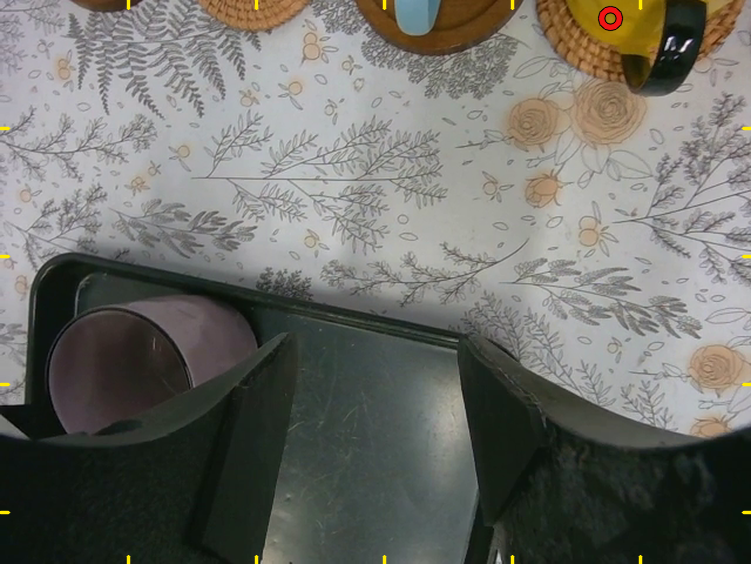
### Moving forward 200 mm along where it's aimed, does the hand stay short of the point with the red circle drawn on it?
no

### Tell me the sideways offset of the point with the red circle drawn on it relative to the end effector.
110 mm to the right

